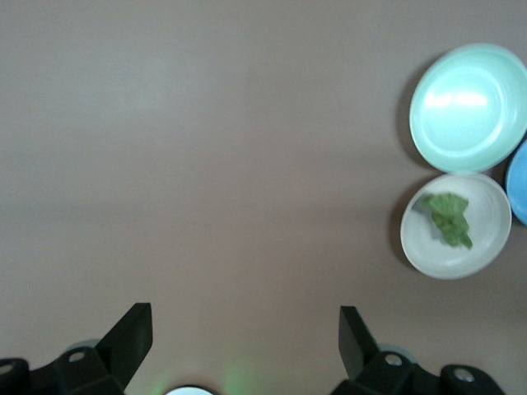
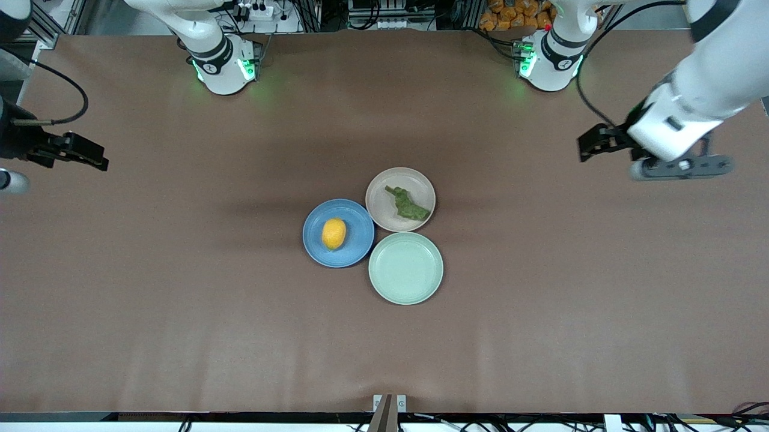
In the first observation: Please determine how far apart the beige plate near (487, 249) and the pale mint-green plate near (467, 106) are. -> 26.4 centimetres
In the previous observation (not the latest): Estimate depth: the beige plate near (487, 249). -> 58.2 centimetres
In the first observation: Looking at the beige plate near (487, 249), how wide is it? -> 19.8 centimetres
